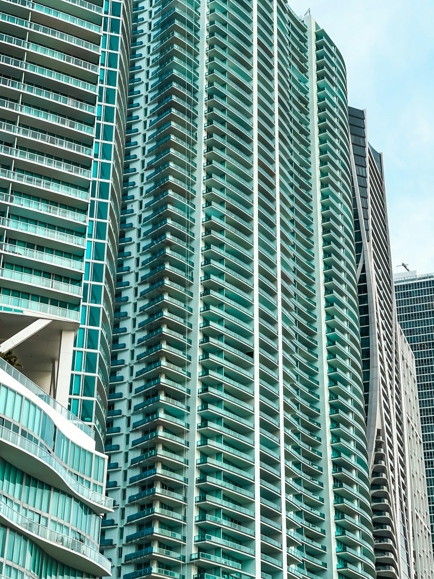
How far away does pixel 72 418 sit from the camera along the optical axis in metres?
75.6

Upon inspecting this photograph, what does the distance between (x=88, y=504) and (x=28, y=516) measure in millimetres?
8892

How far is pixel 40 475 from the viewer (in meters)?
67.1

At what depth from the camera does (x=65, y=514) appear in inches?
2753

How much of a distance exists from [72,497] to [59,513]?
7.71 feet

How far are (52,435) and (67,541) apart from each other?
8165 millimetres

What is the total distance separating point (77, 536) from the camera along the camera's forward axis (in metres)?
70.6

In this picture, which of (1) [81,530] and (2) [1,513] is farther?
(1) [81,530]

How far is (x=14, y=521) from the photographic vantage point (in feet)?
202

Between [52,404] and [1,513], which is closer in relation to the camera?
[1,513]

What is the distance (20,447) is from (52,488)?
7.55m

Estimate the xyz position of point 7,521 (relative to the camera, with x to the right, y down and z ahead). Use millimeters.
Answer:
(-14188, 15702, 60531)

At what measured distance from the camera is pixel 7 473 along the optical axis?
210 ft

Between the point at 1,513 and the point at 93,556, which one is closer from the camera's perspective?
the point at 1,513

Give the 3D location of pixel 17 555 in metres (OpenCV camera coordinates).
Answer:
(-13.86, 18.44, 61.94)

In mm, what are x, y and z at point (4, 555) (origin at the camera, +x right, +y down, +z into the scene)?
(-14311, 17856, 60062)

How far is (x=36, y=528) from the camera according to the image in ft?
211

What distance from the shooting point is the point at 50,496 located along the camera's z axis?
68562 mm

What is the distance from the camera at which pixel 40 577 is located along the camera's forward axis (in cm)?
6562

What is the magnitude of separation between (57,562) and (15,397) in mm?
14112

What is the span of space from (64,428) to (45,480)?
555 cm
